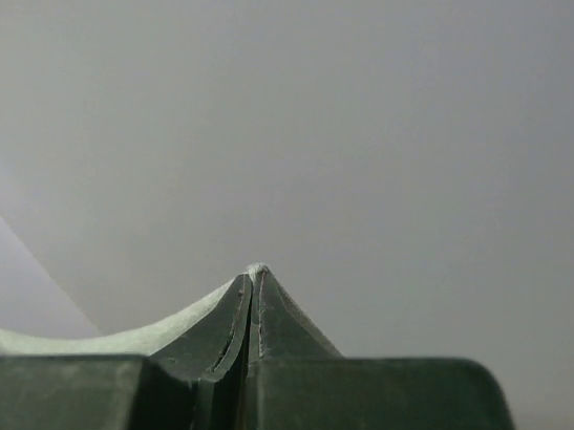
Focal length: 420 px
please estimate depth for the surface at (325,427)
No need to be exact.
30 millimeters

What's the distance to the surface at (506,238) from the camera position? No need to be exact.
320 millimeters

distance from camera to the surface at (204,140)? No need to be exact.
415 millimeters

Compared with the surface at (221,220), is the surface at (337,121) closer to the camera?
yes

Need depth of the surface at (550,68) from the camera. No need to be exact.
252 millimeters

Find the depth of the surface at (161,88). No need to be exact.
404 millimeters

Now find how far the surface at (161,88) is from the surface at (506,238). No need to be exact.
333 millimeters

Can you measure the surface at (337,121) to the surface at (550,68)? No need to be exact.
143 millimeters

